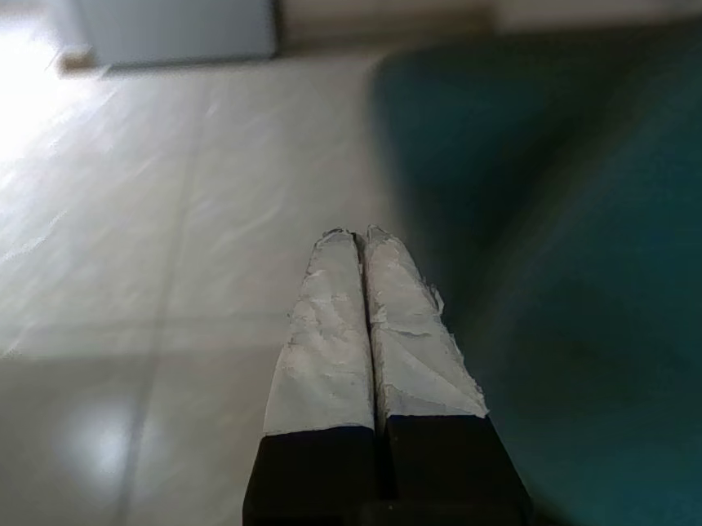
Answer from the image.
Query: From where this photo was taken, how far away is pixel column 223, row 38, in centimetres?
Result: 168.7 centimetres
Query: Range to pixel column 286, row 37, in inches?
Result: 71.1 inches
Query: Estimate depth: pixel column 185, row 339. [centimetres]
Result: 94.6 centimetres
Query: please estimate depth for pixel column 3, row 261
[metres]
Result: 1.072 metres
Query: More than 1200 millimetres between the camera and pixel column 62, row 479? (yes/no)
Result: no
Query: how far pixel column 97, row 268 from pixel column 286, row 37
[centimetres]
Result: 111.7 centimetres
